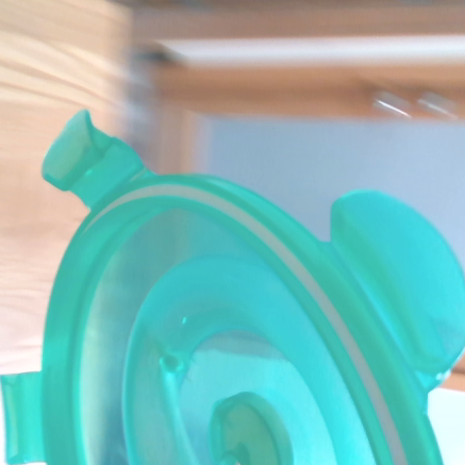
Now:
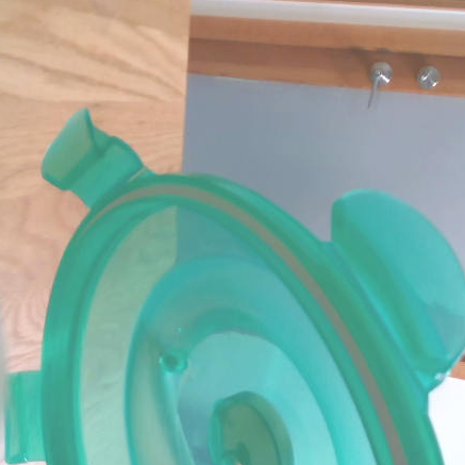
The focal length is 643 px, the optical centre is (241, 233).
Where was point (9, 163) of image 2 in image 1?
out of view
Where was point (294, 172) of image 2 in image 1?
[298, 197]
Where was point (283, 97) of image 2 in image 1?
[285, 126]
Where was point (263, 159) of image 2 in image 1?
[269, 185]
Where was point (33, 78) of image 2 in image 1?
out of view
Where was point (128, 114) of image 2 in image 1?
[44, 114]
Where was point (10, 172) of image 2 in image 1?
out of view
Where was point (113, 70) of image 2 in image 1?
[25, 76]
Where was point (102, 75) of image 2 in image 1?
[13, 79]
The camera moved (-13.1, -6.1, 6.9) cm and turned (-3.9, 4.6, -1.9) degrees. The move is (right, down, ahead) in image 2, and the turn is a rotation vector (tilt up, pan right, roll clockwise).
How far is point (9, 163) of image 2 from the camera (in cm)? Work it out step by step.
In image 1: out of view, so can't triangulate
Depth ≈ 36.5 cm
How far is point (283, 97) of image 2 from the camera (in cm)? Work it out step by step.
In image 1: (285, 126)
Lens distortion: small
With the camera's turn undone = (285, 126) rotated by (3.9, -4.6, 1.9) degrees = (238, 81)
Parallax in x = 238 - 283 = -45 px
Pixels from centre = 238 - 241 = -3 px
Depth = (focal length * move right - pixels from centre * move ahead) / parallax = (643 * (-13.1) - (-3) * 6.9) / (-45) = (-8423.3 - (-20.7)) / (-45) = -8402.6 / (-45) = 186.7 cm
